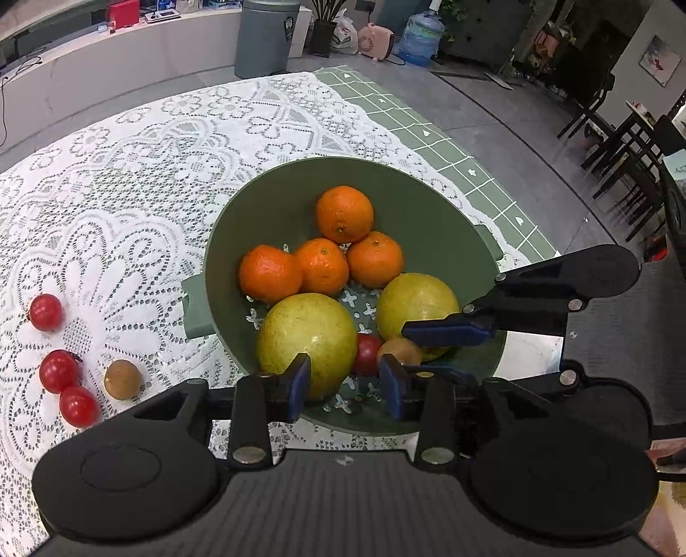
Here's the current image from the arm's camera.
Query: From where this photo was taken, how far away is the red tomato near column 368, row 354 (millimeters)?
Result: 207 mm.
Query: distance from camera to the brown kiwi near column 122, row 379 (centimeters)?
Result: 16.6 cm.
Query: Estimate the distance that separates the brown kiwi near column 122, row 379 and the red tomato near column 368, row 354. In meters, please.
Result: 0.166 m.
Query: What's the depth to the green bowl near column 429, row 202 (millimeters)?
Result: 247 mm.
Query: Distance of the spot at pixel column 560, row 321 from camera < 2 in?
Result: Nope.
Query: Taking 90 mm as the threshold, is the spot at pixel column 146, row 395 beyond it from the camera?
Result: Yep.
